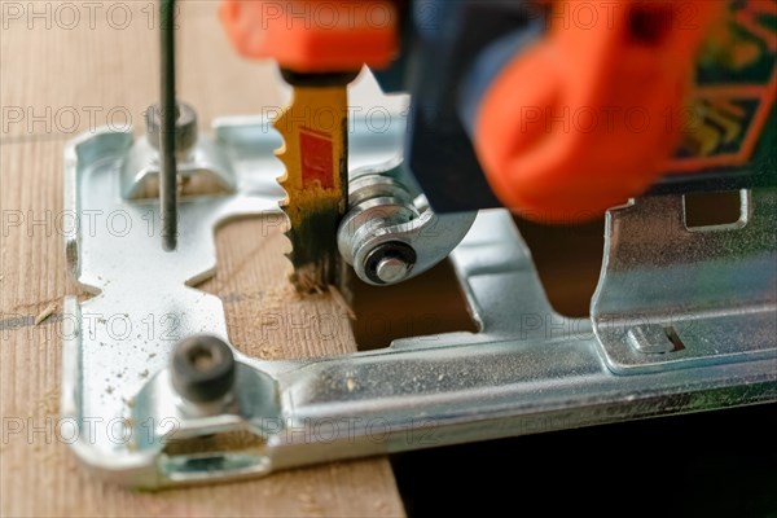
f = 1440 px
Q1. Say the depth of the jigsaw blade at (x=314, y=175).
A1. 21.0 cm

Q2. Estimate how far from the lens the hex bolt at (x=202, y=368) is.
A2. 19.1 cm

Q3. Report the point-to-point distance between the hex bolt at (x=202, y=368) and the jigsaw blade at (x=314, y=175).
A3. 3.5 cm

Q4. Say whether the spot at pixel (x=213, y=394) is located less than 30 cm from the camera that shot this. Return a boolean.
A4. true

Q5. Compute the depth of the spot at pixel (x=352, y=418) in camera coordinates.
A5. 19.7 cm

